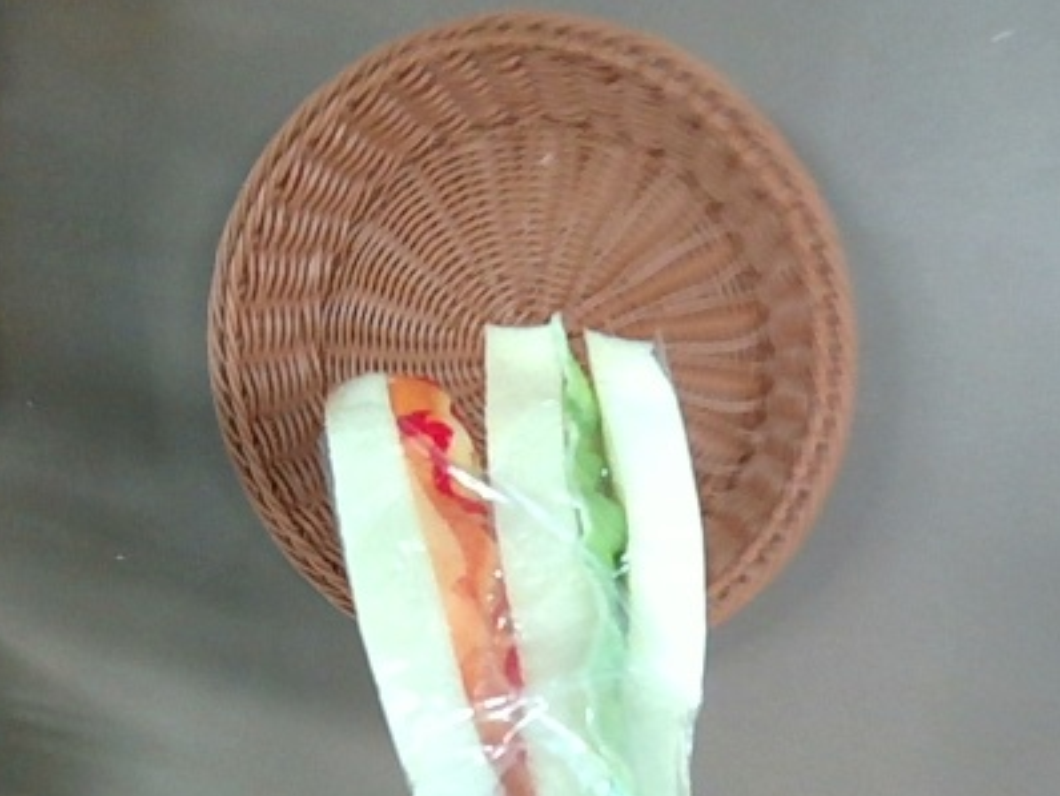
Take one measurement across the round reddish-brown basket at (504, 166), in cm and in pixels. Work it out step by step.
Real size ≈ 28.8 cm
Edges: (212, 305), (854, 324)
Size in the image = √((854 - 212)² + (324 - 305)²) = 642 px
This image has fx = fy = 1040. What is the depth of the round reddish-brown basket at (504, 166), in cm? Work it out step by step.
Depth = focal length · real size / size in the image = 1040 · 28.8 / 642 = 46.7 cm
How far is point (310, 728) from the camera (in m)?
0.569
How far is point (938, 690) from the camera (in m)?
0.528
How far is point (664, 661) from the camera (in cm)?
13.4
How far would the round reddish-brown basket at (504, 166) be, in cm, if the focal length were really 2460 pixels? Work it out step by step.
Depth = focal length · real size / size in the image = 2460 · 28.8 / 642 = 110.4 cm
